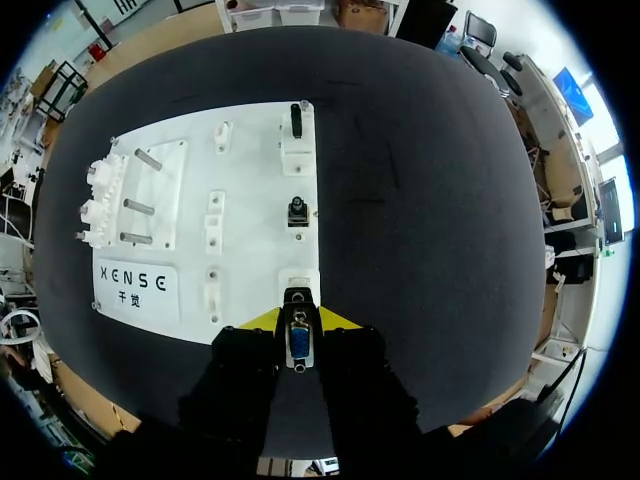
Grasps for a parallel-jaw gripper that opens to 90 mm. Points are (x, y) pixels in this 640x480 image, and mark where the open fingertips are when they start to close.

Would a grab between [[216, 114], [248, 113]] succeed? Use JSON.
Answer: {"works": false, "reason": "misses"}

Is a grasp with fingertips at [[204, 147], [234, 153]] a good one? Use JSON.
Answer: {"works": false, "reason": "slips"}

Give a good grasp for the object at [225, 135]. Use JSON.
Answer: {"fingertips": [[209, 133], [240, 134]]}

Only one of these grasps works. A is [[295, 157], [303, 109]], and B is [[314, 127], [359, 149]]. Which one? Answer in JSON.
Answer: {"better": "A", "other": "misses"}

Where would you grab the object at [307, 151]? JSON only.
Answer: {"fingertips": [[265, 123], [328, 139]]}

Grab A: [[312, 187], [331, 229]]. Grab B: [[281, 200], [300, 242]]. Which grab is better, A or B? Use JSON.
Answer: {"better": "B", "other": "slips"}

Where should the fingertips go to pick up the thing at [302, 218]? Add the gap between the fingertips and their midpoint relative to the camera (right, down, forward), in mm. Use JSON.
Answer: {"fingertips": [[276, 217], [321, 218]], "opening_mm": 38, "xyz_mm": [-8, -13, 179]}

